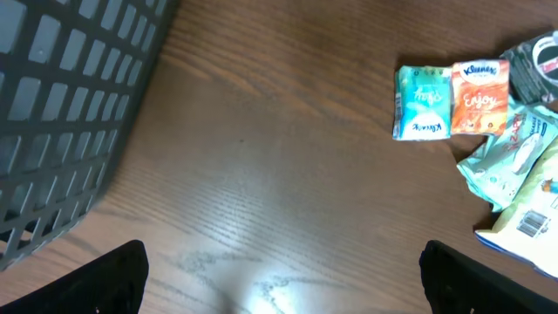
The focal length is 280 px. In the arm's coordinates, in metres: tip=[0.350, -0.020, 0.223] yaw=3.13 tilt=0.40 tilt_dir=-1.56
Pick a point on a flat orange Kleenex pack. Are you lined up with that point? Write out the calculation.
Flat orange Kleenex pack: at (479, 98)
Spot straight below the gripper: (281, 175)
Gap right in the picture ~ 0.195 m
Gap up in the picture ~ 0.083 m
Picture right, in the arm's axes = (cos(yaw), sin(yaw)) = (cos(3.13), sin(3.13)) = (-1.000, 0.012)
Picture up, in the arm's axes = (-sin(yaw), cos(yaw)) = (-0.012, -1.000)
Move = gap right * picture right + gap up * picture up = 0.195 * (-1.000, 0.012) + 0.083 * (-0.012, -1.000) = (-0.196, -0.081) m
Goal = tip + move = (0.350, -0.020) + (-0.196, -0.081) = (0.154, -0.101) m
Distance to move = sqrt((-0.196)**2 + (-0.081)**2) = 0.212 m
Lined up (within 0.02 m)? 0.212 >= 0.02, so no
